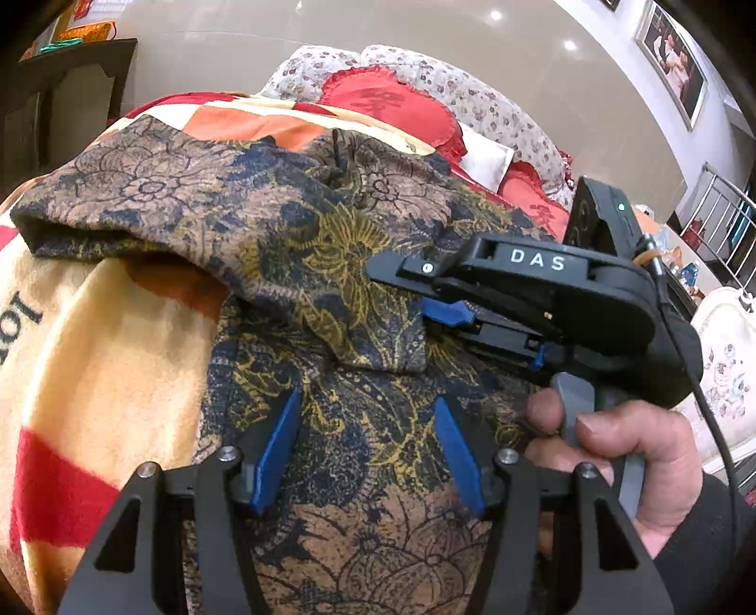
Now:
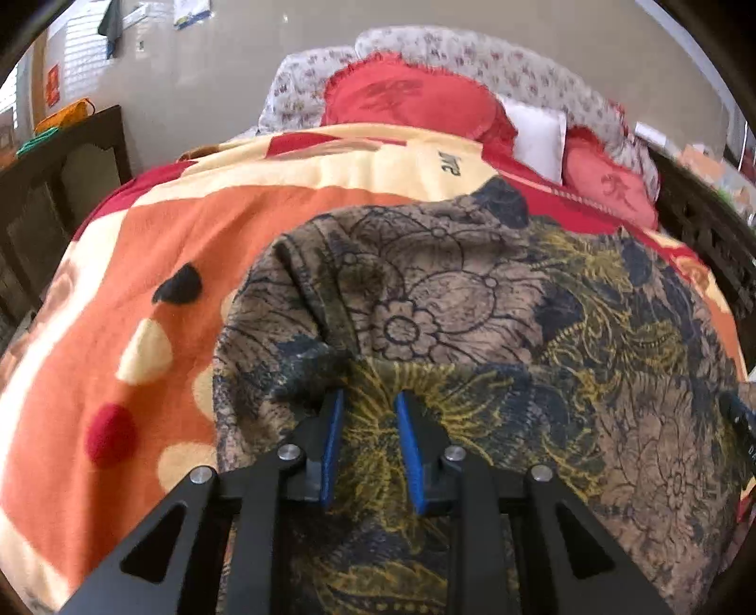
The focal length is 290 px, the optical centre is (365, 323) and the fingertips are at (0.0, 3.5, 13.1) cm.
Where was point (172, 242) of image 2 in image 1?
[249, 128]
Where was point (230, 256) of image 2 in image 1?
[291, 142]
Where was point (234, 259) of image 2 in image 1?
[293, 144]
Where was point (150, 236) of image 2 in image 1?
[223, 123]
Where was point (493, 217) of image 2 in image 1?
[429, 165]
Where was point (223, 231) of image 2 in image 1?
[286, 131]
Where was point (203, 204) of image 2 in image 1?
[269, 118]
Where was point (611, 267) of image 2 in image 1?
[498, 211]
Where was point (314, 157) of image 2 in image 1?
[333, 118]
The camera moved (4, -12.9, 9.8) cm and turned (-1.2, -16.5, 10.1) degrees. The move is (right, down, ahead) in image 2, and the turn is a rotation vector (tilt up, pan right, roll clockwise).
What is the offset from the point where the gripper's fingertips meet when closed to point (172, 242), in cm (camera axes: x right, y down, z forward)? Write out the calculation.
Match in image 1: (249, 128)
Lens distortion: too large to triangulate
Depth ≈ 14.5 cm
Right of the camera ≈ -11.9 cm
Down from the camera ≈ -4.9 cm
From the fingertips = (right, down, depth) - fingertips = (-11.9, -4.9, 14.5) - (0.0, 3.5, 13.1) = (-11.9, -8.4, 1.4) cm
Between the fingers? no
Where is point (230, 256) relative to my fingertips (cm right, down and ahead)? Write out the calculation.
Match in image 1: (291, 142)
Lens distortion: too large to triangulate
Depth ≈ 14.0 cm
Right of the camera ≈ -7.2 cm
Down from the camera ≈ -3.6 cm
From the fingertips = (right, down, depth) - fingertips = (-7.2, -3.6, 14.0) - (0.0, 3.5, 13.1) = (-7.2, -7.1, 0.9) cm
Between the fingers? no
